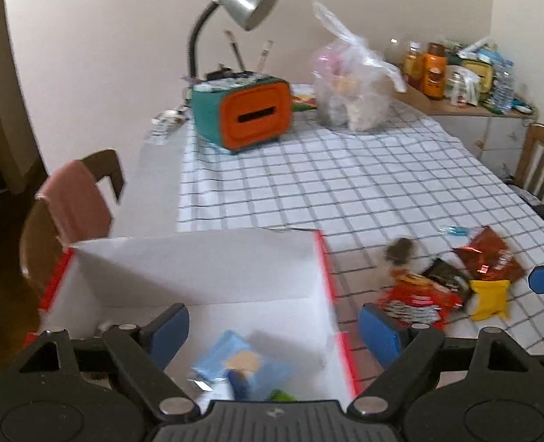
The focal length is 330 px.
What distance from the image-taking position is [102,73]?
0.882 metres

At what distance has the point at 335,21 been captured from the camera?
64.8 cm

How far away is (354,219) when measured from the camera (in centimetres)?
50.6

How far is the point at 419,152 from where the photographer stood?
2.258 ft

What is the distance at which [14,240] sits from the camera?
5.389ft

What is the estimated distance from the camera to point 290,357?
1.068 ft

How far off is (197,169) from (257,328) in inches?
14.74

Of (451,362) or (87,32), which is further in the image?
(87,32)

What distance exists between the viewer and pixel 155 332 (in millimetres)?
106

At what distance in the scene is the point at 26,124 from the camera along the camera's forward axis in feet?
6.961

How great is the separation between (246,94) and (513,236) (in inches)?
22.10

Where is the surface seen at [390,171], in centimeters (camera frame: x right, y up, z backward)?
(23.4, 9.9, -62.0)

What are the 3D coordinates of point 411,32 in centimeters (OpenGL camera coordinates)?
(50.6, 69.0, -98.6)

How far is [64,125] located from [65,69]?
0.199m

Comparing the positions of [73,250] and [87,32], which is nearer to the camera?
[73,250]

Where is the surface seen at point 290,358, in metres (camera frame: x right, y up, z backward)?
(0.019, -0.143, -0.324)

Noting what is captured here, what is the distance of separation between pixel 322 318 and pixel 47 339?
0.947ft

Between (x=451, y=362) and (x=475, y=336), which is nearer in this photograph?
(x=451, y=362)

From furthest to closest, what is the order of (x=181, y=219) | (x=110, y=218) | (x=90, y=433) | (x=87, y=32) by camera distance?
(x=87, y=32)
(x=110, y=218)
(x=181, y=219)
(x=90, y=433)

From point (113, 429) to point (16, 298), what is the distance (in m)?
1.803

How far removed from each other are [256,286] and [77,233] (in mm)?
472

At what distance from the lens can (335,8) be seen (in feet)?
2.974

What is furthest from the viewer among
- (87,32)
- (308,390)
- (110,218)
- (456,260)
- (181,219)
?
(87,32)
